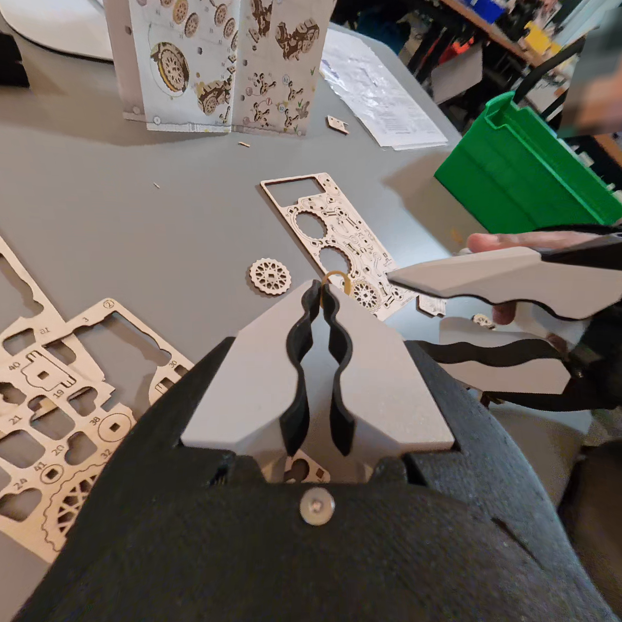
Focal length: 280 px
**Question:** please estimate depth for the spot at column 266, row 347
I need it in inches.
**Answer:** approximately 3.6 inches

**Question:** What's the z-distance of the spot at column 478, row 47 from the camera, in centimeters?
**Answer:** approximately 232.6 centimeters

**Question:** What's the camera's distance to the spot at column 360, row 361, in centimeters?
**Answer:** approximately 8.6 centimeters

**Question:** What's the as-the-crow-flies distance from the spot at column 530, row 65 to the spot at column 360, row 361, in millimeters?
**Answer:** approximately 4333 millimeters

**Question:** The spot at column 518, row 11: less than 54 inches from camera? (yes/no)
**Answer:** no

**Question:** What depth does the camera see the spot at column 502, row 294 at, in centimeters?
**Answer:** approximately 12.7 centimeters

